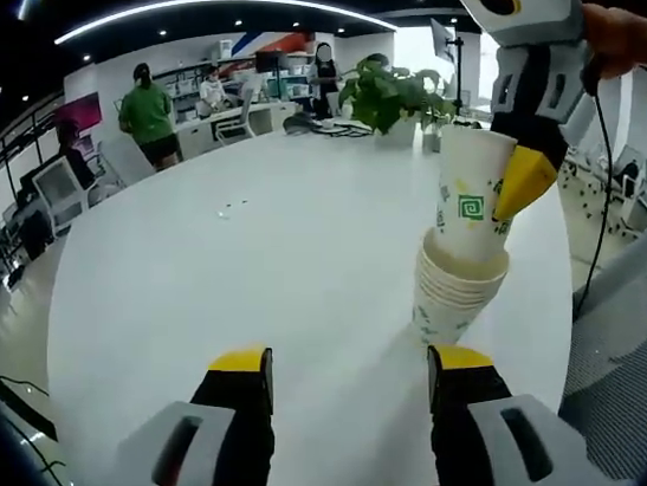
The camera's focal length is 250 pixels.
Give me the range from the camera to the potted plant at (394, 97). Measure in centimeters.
63.1
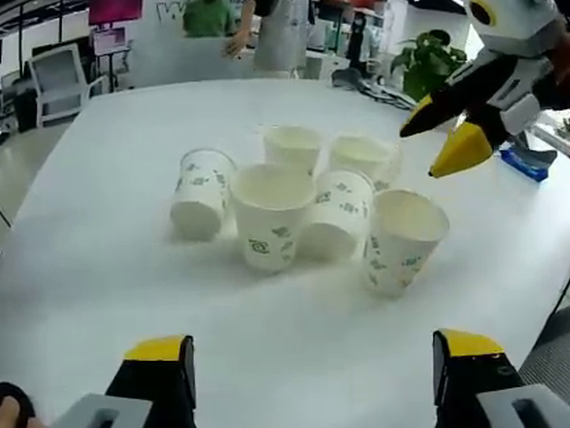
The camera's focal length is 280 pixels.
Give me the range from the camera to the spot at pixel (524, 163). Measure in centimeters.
57.6
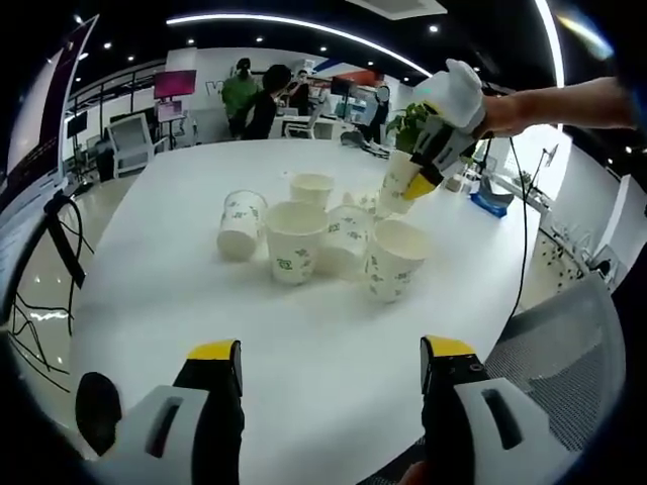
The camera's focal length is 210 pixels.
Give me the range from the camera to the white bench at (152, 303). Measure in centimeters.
18.4
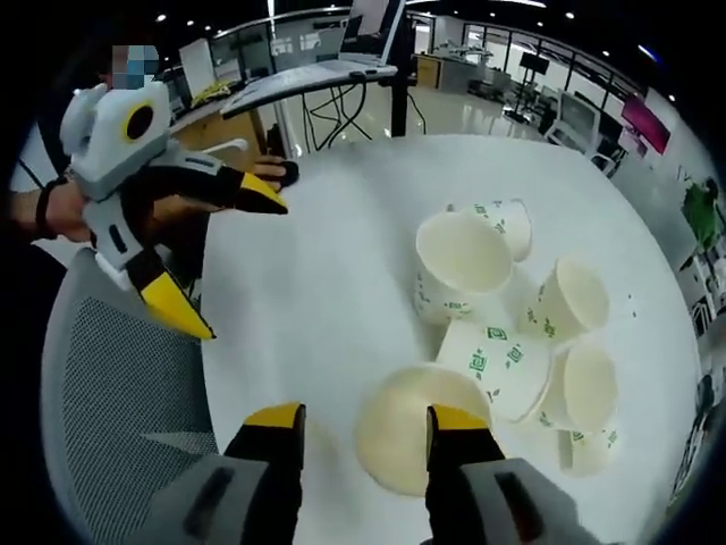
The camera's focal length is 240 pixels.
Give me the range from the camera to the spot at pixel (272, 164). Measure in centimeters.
30.4
